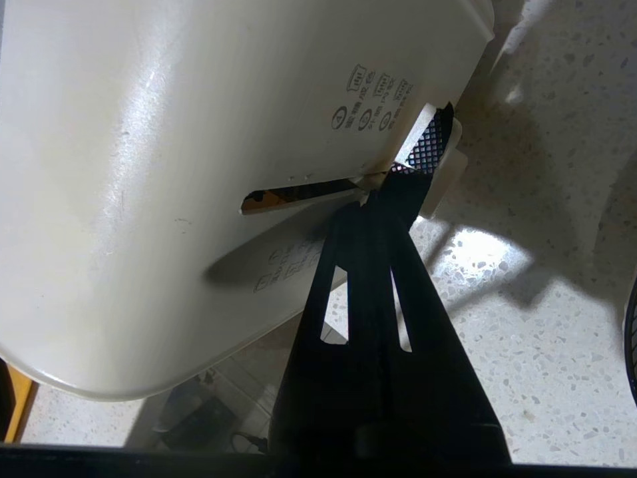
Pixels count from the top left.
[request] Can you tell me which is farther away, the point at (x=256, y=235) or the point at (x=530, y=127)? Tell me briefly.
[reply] The point at (x=530, y=127), I'd say.
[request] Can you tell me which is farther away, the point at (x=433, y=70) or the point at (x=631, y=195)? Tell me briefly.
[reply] The point at (x=631, y=195), I'd say.
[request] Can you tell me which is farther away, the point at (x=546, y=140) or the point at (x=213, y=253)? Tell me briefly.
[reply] The point at (x=546, y=140), I'd say.
